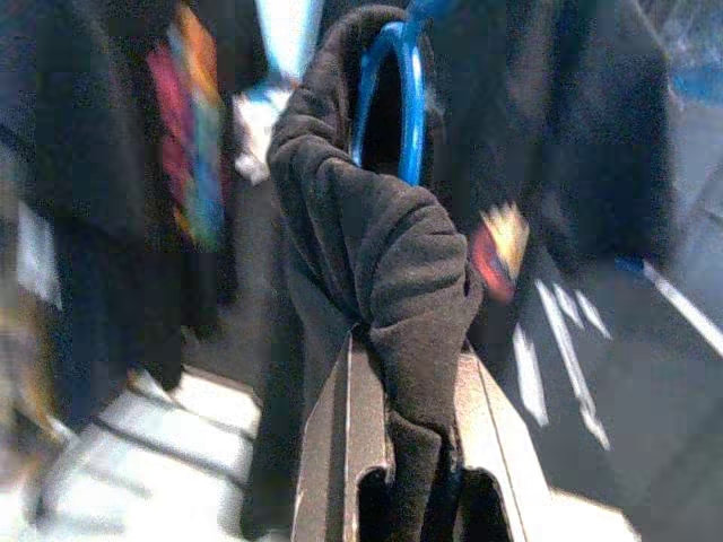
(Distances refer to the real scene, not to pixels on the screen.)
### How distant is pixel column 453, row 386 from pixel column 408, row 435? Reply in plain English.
It comes to 1.0 cm.

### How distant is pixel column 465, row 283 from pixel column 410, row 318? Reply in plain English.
It comes to 1.7 cm.

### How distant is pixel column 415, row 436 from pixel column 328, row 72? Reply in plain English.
It comes to 11.5 cm.

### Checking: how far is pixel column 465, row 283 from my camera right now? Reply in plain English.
Roughly 8.8 cm from the viewpoint.

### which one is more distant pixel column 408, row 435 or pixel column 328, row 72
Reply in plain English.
Pixel column 328, row 72 sits farther back.

